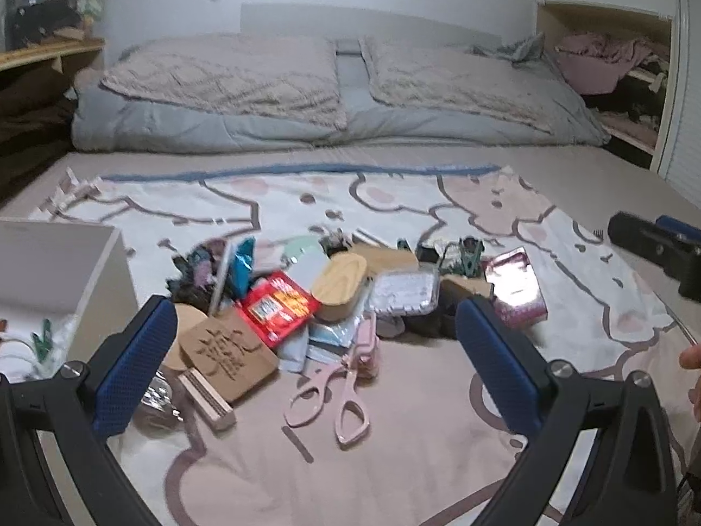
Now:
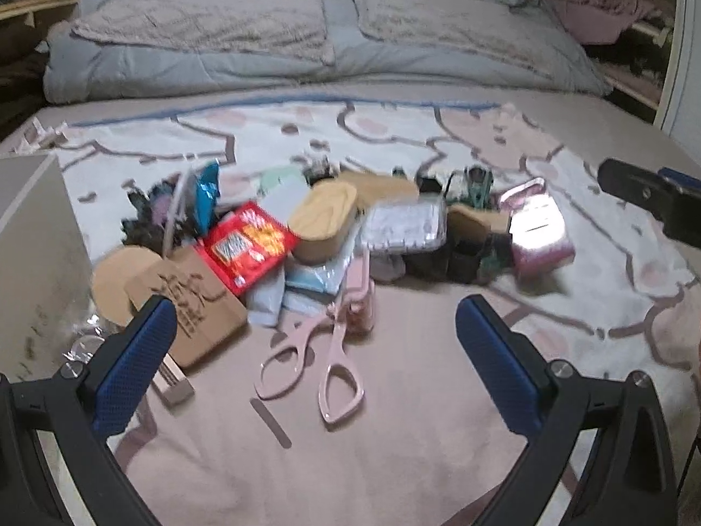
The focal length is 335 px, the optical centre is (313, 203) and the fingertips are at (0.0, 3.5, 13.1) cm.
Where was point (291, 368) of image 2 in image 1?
[313, 403]
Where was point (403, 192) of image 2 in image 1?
[405, 263]
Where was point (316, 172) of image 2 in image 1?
[332, 242]
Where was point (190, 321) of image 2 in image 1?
[232, 367]
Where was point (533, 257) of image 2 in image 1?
[512, 315]
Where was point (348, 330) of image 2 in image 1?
[358, 376]
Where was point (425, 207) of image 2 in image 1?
[423, 276]
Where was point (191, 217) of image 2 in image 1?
[230, 282]
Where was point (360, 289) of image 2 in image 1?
[368, 345]
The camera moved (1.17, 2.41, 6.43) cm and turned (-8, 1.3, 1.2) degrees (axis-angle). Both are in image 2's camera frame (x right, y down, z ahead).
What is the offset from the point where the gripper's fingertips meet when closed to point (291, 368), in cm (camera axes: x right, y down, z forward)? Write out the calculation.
Same point in image 1: (313, 403)
Lens distortion: too large to triangulate
Depth ≈ 19.6 cm
Right of the camera ≈ -1.4 cm
Down from the camera ≈ 10.5 cm
From the fingertips = (right, down, depth) - fingertips = (-1.4, 10.5, 19.6) - (0.0, 3.5, 13.1) = (-1.4, 7.0, 6.5) cm
If I closed now, would that point be between the fingertips? no
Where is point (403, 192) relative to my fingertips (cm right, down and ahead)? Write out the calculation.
Same point in image 1: (405, 263)
Lens distortion: too large to triangulate
Depth ≈ 31.1 cm
Right of the camera ≈ 8.6 cm
Down from the camera ≈ -1.1 cm
From the fingertips = (right, down, depth) - fingertips = (8.6, -1.1, 31.1) - (0.0, 3.5, 13.1) = (8.6, -4.6, 18.0) cm
If I closed now, would that point be between the fingertips? no
